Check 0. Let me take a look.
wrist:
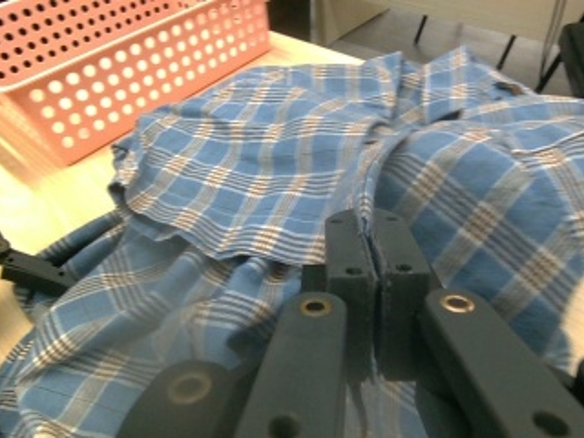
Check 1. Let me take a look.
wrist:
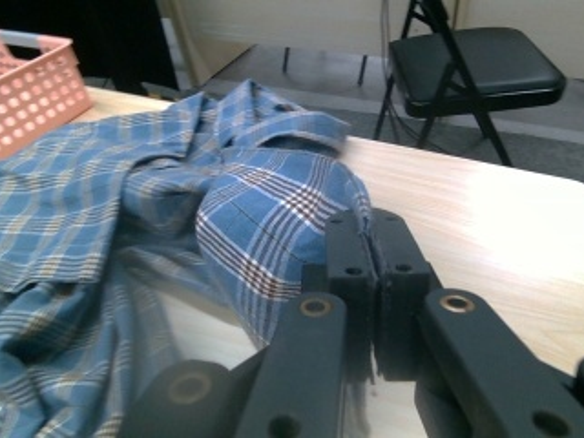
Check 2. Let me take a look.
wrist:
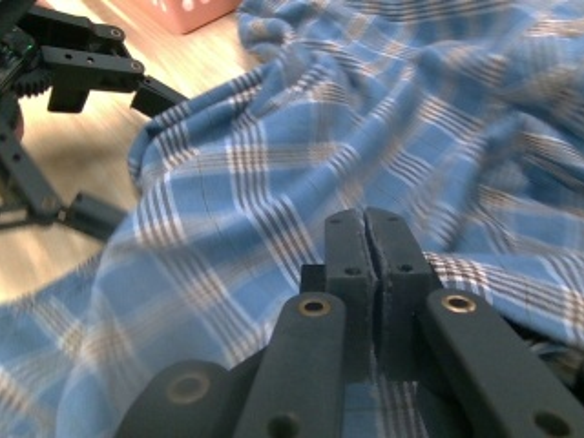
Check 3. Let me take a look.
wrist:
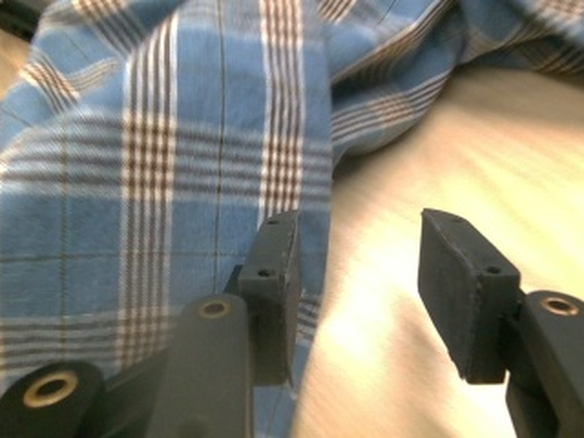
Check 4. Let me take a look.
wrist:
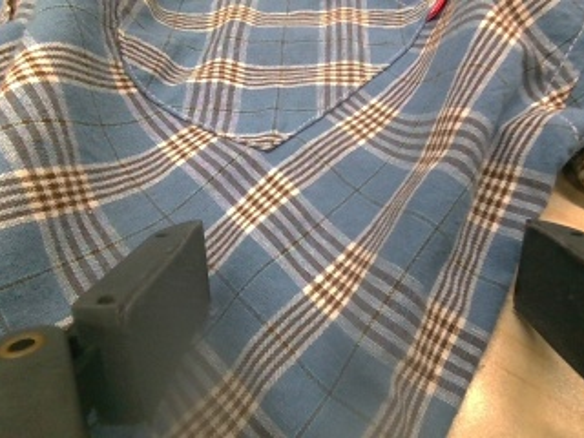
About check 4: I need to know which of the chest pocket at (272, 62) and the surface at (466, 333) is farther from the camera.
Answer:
The chest pocket at (272, 62).
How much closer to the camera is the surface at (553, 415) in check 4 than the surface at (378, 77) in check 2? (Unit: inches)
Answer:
4.9 inches.
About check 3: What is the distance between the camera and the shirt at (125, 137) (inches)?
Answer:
4.6 inches.
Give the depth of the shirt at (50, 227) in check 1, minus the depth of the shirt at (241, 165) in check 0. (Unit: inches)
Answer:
1.7 inches.
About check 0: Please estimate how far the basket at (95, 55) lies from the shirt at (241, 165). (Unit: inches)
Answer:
6.8 inches.
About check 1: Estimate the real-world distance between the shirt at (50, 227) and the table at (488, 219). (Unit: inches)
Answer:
13.7 inches.
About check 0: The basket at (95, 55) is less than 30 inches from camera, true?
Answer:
Yep.
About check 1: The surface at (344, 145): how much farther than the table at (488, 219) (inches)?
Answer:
2.9 inches.
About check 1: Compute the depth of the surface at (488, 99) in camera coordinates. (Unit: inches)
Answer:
34.5 inches.
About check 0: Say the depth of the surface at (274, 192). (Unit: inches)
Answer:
9.8 inches.
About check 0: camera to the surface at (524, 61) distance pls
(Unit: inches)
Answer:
60.2 inches.
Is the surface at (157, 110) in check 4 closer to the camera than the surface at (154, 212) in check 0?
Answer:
Yep.
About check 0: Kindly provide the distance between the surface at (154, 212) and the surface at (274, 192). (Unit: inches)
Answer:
3.0 inches.
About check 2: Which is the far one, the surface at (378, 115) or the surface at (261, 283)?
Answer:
The surface at (378, 115).
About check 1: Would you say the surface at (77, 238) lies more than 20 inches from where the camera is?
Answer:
Nope.
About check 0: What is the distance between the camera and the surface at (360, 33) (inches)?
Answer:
75.0 inches.
